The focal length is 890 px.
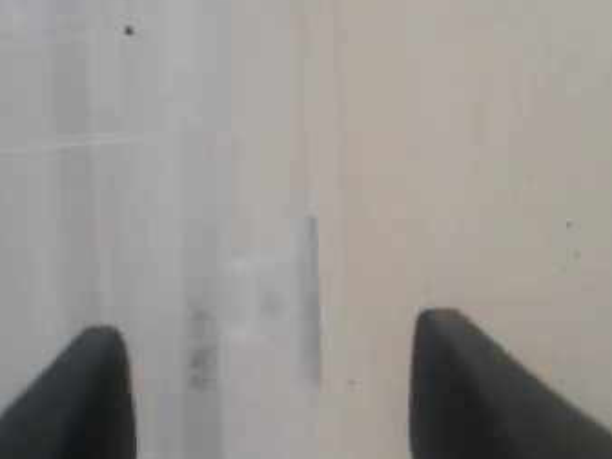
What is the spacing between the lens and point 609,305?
0.923 ft

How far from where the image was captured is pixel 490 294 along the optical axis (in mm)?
297

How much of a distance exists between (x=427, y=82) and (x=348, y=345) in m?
0.10

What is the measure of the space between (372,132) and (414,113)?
16 millimetres

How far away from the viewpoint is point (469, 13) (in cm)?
30.3

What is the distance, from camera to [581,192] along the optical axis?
0.29 m

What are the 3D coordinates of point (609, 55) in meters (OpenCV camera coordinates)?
(0.093, -0.054, 0.283)

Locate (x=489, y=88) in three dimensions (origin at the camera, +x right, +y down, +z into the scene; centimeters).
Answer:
(6.0, -4.7, 29.9)

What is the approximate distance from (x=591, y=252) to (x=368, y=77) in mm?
96

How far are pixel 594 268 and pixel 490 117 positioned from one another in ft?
0.19

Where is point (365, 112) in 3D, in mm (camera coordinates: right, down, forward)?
(21, -42, 319)

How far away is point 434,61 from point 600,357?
110 millimetres

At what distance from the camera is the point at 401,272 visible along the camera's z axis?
311 millimetres

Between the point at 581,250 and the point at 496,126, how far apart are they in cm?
4.8

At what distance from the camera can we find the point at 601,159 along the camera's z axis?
283mm

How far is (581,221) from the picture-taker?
286 millimetres

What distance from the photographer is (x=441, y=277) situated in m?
0.30

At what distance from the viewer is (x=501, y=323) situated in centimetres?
29.6
